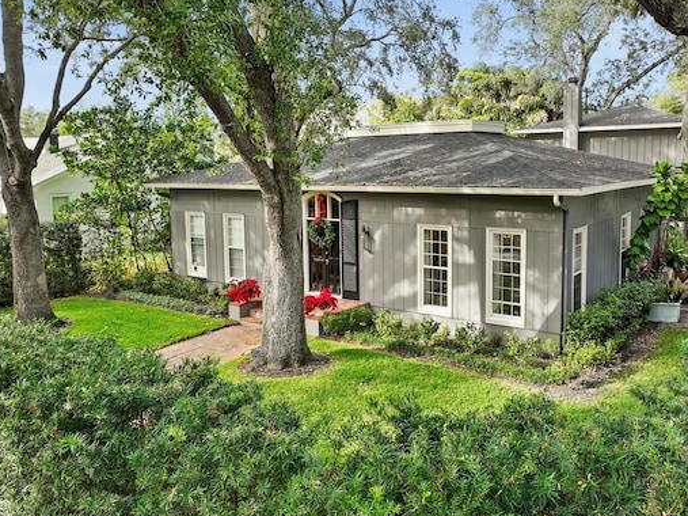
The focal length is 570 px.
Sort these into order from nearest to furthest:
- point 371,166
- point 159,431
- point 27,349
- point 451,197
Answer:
point 159,431
point 27,349
point 451,197
point 371,166

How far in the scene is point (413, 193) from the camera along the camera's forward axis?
10.2 metres

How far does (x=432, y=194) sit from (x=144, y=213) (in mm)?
9181

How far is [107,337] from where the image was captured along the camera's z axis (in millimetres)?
4929

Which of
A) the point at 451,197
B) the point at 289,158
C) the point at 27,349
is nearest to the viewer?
the point at 27,349

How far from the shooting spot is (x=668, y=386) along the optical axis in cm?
344

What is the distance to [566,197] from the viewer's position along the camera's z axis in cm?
875

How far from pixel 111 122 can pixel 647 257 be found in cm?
1337

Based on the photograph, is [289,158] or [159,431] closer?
[159,431]

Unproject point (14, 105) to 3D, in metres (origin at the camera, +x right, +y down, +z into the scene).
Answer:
(-5.69, -2.64, 9.90)

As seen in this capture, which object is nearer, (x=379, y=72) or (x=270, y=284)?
(x=270, y=284)

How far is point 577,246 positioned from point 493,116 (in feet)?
75.7

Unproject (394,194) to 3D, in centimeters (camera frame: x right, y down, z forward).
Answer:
(95, -119, 1063)

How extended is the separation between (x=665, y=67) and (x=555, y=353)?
53.5 feet

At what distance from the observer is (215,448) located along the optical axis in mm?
2989

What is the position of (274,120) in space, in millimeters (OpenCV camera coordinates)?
(-925, -1850, 7577)

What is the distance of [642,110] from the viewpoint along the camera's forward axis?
62.1 ft

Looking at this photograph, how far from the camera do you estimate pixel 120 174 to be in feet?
50.5

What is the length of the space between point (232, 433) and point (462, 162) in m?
8.60

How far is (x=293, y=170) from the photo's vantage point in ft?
26.8

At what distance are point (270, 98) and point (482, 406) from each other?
190 inches

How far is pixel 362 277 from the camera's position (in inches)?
447

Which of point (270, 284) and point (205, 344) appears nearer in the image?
point (270, 284)
